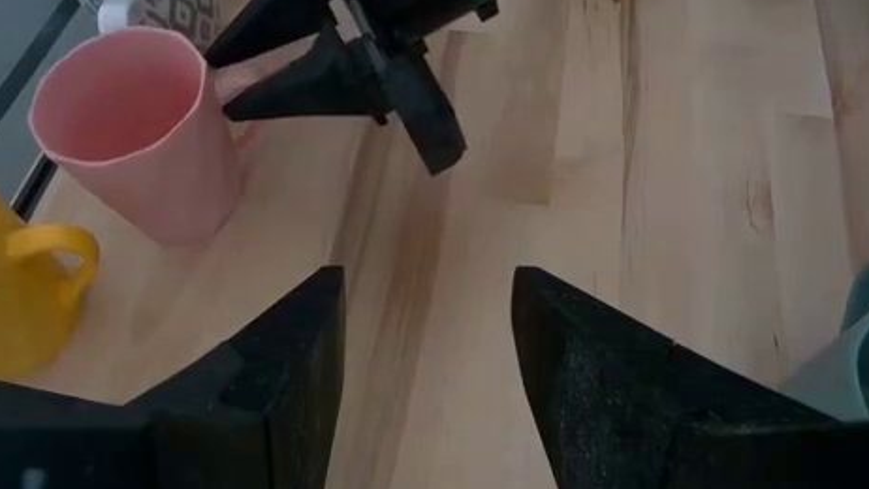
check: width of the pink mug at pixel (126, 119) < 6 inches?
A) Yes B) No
A
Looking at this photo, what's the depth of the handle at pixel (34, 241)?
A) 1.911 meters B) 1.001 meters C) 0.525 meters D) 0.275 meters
D
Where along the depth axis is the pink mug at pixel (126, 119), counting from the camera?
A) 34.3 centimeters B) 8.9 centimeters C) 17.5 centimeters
A
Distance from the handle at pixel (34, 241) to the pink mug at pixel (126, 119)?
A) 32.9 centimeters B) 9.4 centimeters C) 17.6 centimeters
B
